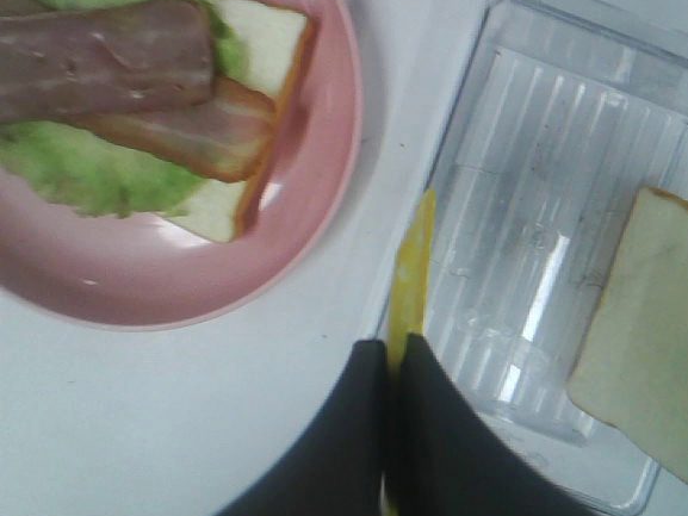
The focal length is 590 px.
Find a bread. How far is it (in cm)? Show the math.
Position in the image: (669, 370)
Edge pixels: (665, 193), (665, 467)
Apparent size = 467 − 193 = 274 px
Real size ≈ 11.5 cm
Distance = focal length × real size ÷ apparent size = 590 × 11.5 ÷ 274 = 24.8 cm
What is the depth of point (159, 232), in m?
0.27
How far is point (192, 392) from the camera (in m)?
0.29
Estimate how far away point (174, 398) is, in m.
0.29
